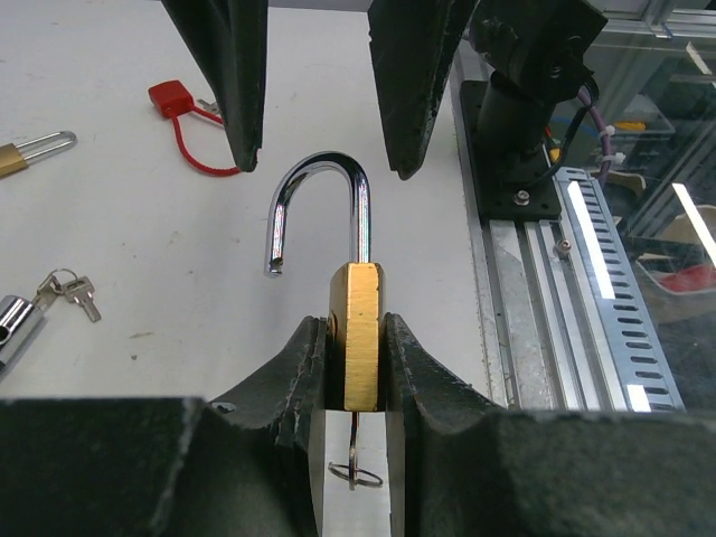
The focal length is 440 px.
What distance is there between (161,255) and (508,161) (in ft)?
1.002

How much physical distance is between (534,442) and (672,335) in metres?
0.355

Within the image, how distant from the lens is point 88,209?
14.09 inches

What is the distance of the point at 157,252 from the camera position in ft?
1.101

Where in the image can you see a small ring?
[357, 470]

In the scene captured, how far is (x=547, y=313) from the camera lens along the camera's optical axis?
0.322 metres

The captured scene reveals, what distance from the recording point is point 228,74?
12.3 centimetres

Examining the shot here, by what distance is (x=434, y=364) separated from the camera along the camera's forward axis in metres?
0.099

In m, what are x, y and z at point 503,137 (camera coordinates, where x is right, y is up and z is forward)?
(0.129, 0.120, 0.386)

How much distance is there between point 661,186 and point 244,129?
0.427m

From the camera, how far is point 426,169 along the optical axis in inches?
15.84

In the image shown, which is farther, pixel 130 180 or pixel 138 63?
pixel 138 63

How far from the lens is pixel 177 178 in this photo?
38.3cm

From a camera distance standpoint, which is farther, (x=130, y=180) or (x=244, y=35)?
(x=130, y=180)

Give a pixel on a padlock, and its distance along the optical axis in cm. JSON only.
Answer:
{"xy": [361, 293], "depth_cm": 11.8}

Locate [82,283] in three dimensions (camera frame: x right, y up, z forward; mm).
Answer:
(-200, -8, 314)

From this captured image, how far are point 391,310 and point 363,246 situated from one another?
18.8 centimetres

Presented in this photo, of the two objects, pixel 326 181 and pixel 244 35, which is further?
pixel 326 181

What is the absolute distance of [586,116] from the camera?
0.457 m
